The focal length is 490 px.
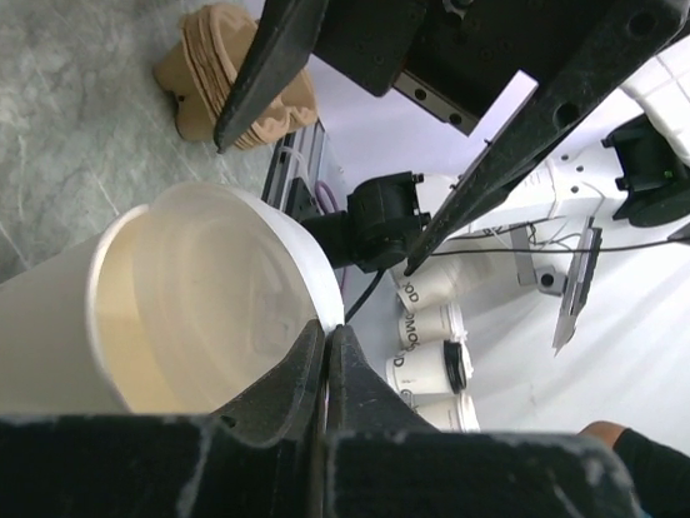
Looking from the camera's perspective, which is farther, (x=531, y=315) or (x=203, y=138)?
(x=531, y=315)

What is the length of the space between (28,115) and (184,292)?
0.571 ft

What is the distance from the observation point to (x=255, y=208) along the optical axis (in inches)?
5.81

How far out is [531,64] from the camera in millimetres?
190

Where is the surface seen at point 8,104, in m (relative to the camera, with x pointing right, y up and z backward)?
(-0.173, 0.079, -0.254)

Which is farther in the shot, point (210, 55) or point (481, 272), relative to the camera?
point (481, 272)

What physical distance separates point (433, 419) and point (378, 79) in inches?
26.23

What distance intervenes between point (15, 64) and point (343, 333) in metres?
0.253

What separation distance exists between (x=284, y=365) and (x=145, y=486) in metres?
0.075

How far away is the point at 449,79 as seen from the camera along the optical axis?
223 mm

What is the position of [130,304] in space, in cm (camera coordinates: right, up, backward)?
(-7.4, -1.6, -16.8)

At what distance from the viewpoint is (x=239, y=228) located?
0.154 meters

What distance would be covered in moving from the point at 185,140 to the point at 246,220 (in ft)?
0.929

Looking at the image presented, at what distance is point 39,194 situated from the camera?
0.258 metres

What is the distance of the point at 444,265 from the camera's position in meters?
1.004

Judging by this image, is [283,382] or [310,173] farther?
[310,173]

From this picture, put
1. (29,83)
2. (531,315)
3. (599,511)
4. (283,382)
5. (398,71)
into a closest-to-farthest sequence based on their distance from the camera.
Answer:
1. (599,511)
2. (283,382)
3. (398,71)
4. (29,83)
5. (531,315)

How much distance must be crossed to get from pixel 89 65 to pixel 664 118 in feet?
1.327

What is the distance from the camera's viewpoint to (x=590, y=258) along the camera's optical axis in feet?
2.333

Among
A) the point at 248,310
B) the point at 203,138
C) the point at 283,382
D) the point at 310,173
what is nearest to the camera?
the point at 283,382

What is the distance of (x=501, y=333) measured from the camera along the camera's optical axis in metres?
1.283

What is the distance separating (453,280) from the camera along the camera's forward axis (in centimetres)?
100.1

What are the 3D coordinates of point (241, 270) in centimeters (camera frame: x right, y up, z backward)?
(-3.3, -0.4, -15.8)
